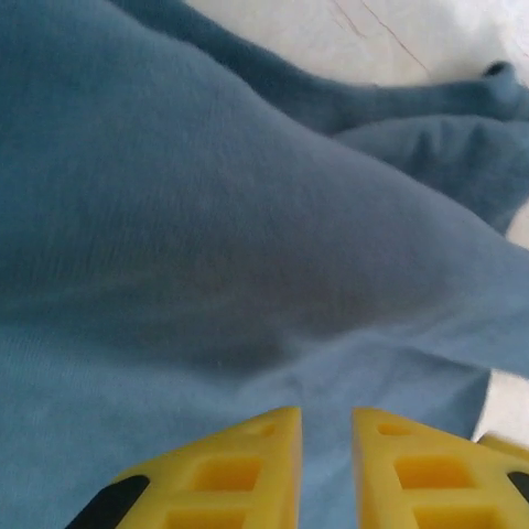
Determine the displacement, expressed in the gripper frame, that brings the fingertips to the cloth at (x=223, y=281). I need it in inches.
left by 0.8 inches, up by 1.3 inches, forward by 0.1 inches

